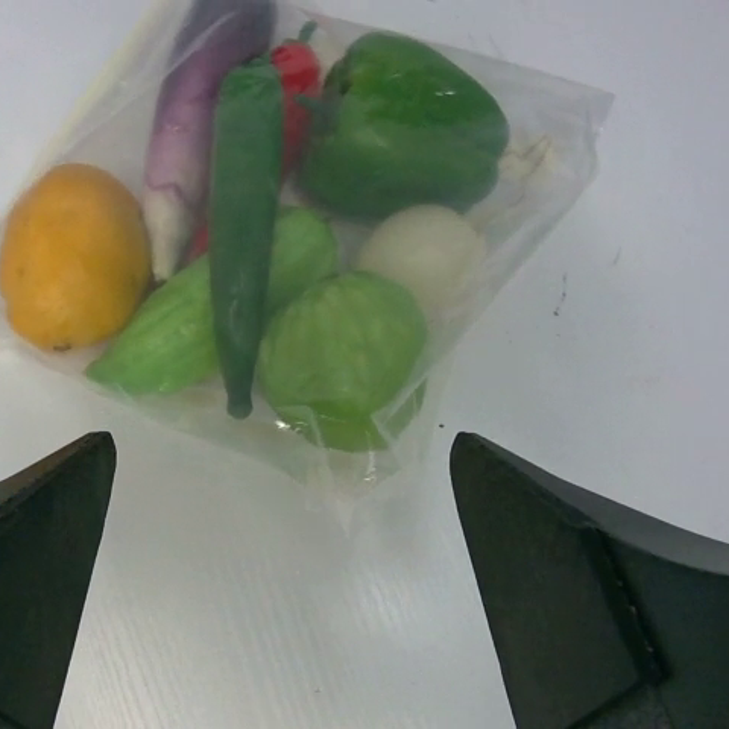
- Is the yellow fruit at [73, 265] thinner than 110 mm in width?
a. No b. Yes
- b.
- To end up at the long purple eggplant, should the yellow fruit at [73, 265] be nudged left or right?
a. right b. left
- a.
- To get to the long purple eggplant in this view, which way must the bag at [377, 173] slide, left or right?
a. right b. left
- b.
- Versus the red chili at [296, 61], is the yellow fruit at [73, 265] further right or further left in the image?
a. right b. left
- b.
